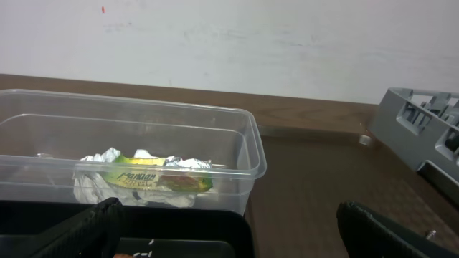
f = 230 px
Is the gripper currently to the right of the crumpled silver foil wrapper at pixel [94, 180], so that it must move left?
yes

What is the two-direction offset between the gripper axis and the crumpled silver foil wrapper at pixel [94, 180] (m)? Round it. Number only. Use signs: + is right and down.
(-0.13, 0.07)

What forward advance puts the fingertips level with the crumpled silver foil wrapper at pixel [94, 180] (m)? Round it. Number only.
0.10

